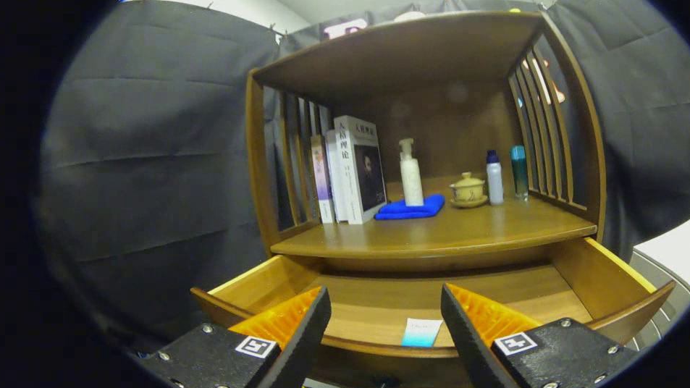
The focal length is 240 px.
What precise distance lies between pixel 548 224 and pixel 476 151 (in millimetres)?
367

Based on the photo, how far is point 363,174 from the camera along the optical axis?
1.833ft

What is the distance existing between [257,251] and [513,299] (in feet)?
3.401

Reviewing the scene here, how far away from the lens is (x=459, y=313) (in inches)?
3.79

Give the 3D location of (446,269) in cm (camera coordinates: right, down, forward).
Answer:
(19.4, 17.4, 41.4)

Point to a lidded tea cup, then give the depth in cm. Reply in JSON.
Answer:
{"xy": [468, 190], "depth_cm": 47.7}

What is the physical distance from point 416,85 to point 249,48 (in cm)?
114.5

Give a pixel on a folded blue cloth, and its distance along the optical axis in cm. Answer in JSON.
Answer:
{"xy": [410, 209], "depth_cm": 50.7}

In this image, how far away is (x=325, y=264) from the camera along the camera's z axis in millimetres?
525

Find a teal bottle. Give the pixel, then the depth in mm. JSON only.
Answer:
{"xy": [519, 172], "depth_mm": 447}

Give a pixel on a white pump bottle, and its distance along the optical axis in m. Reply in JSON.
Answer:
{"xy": [410, 173], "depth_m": 0.550}

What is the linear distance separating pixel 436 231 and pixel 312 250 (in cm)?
21.1

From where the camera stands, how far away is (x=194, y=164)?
2.803ft

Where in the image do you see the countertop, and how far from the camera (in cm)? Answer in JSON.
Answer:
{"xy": [448, 233], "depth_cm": 34.7}

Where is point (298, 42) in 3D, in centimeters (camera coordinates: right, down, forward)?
(-34.7, -110.3, 121.0)

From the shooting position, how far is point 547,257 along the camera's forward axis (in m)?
0.320

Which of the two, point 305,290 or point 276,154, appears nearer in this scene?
point 305,290

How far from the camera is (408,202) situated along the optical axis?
560 mm

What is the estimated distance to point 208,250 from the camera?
2.802 feet

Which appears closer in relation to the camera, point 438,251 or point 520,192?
point 438,251

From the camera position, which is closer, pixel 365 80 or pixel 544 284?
pixel 544 284

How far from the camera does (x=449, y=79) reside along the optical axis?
1.708 feet
